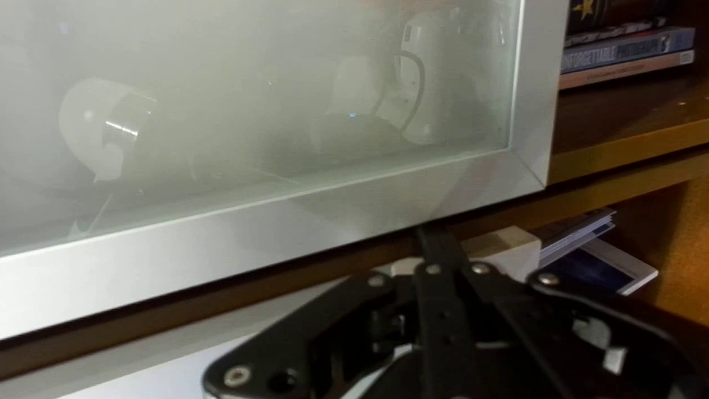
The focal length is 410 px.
Please tell me the depth of pixel (370,128) as seen from the camera.

approximately 15.3 centimeters

Give a pixel on a cupboard door, and its distance along the optical axis in centimeters.

(260,121), 13.8 centimeters

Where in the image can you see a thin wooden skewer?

I don't see the thin wooden skewer anywhere in the frame.

I'm wondering how far pixel (395,297) is from pixel (406,385).

approximately 3.8 centimeters

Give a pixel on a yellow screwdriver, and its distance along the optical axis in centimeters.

This image doesn't seem to have a yellow screwdriver in it.

